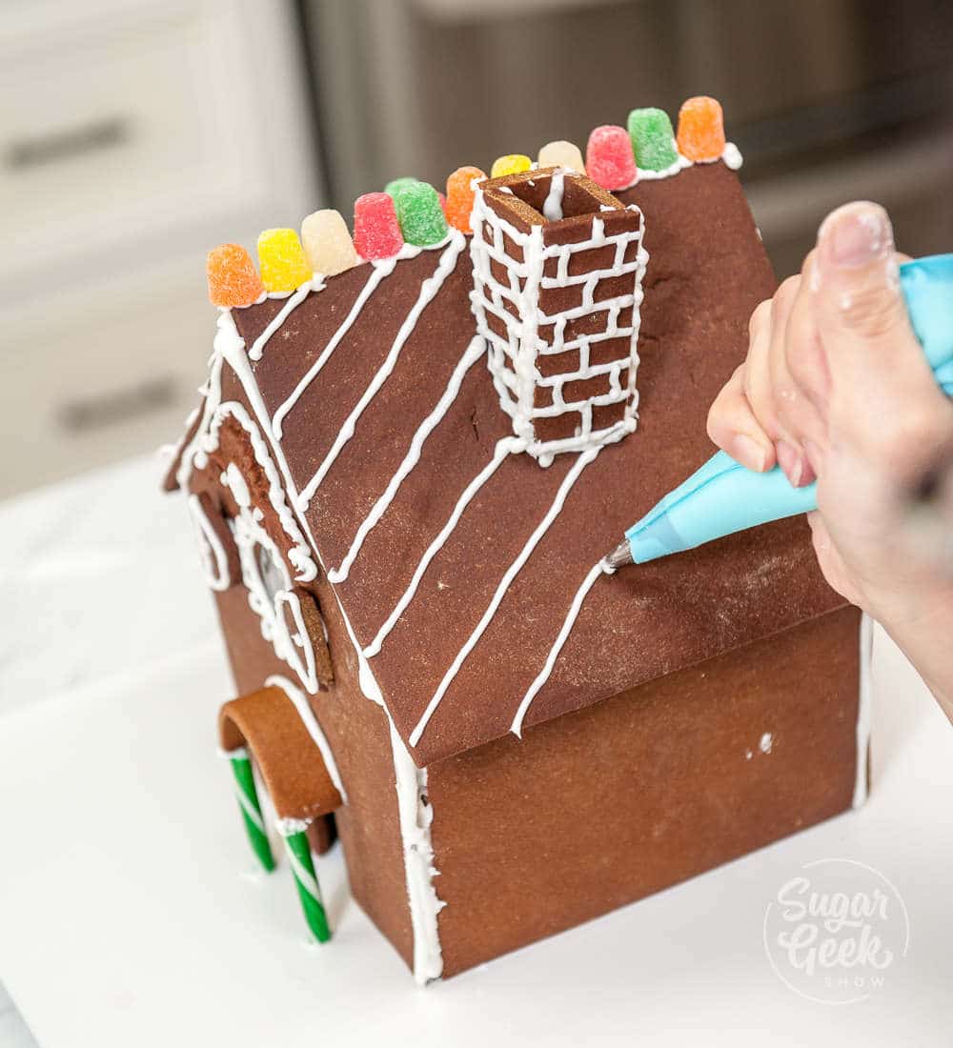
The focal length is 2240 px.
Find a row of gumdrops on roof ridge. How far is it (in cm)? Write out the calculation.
Location: (454, 209)
Edges: (211, 284), (722, 121)
Size in the image = √((722 − 211)² + (284 − 121)²) = 536 px
Physical size ≈ 15.6 cm
Depth = focal length × physical size ÷ size in the image = 2240 × 15.6 ÷ 536 = 65.2 cm
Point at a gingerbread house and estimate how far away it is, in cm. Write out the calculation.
Location: (488, 552)
Edges: (469, 180), (544, 935)
Size in the image = √((544 − 469)² + (935 − 180)²) = 759 px
Physical size ≈ 22.1 cm
Depth = focal length × physical size ÷ size in the image = 2240 × 22.1 ÷ 759 = 65.2 cm
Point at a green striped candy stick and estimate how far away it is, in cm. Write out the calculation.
Location: (305, 877)
Edges: (290, 818), (323, 941)
Size in the image = √((323 − 290)² + (941 − 818)²) = 127 px
Physical size ≈ 3.9 cm
Depth = focal length × physical size ÷ size in the image = 2240 × 3.9 ÷ 127 = 68.8 cm
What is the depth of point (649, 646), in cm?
64.0
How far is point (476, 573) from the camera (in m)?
0.636
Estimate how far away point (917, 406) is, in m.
0.531
